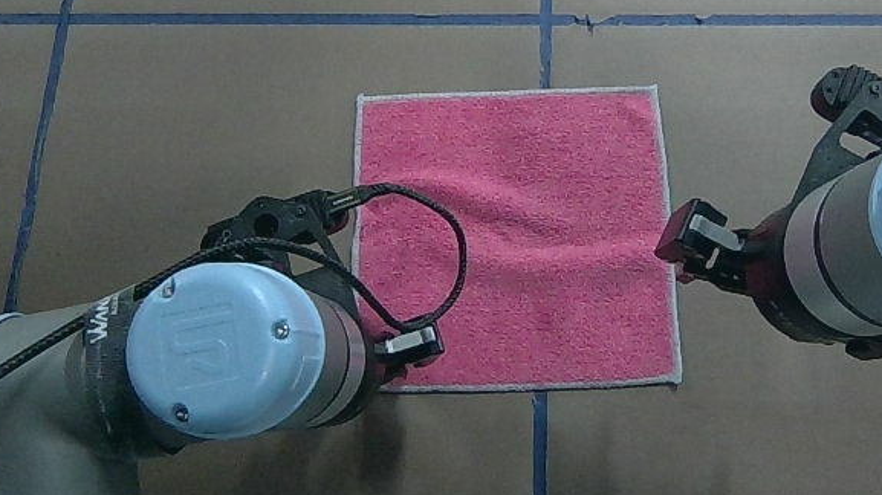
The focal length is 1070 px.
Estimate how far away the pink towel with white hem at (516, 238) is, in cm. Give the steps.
True span ≈ 24.0 cm
Edges: (512, 88), (519, 389)
Apparent span = √((519 - 512)² + (389 - 88)²) = 301 px
Distance = focal length × true span / apparent span = 1070 × 24.0 / 301 = 85.3 cm
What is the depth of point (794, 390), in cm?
79.2
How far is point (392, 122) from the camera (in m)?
0.863
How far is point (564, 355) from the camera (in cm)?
79.8
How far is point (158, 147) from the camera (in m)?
0.856
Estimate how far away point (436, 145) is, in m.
0.854
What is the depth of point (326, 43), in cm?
89.0
